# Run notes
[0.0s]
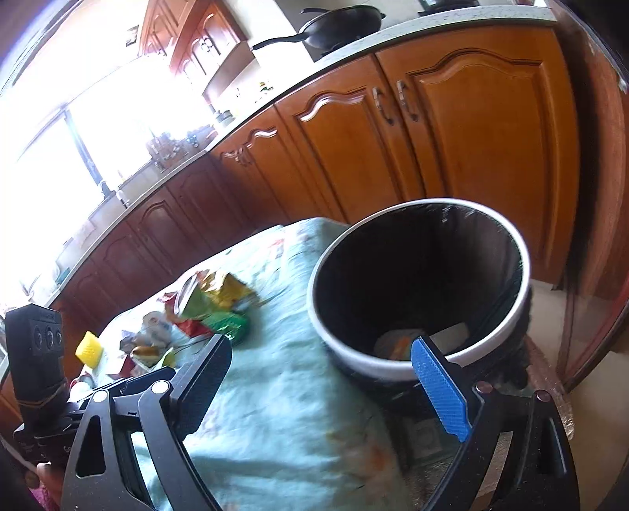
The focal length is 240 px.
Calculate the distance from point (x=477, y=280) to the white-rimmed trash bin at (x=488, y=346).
Approximately 6.3 inches.
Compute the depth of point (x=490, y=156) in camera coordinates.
Approximately 16.7 inches.
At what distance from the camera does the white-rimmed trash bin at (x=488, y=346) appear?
Approximately 4.7 inches.
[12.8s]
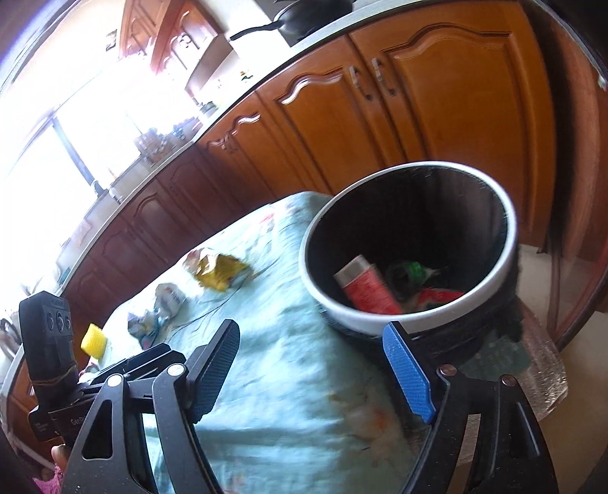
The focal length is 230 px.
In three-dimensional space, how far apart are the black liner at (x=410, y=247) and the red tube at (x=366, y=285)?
Approximately 5.0 inches.
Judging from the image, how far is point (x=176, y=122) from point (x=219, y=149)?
Approximately 33.9 inches.
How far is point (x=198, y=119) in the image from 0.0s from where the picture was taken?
Approximately 69.5 inches.
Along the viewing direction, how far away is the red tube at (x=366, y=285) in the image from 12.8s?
Approximately 8.5 inches.
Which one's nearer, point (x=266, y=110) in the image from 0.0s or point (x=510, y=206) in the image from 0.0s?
Point (x=510, y=206) in the image from 0.0s.
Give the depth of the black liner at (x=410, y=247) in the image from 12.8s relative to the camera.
Approximately 11.8 inches.
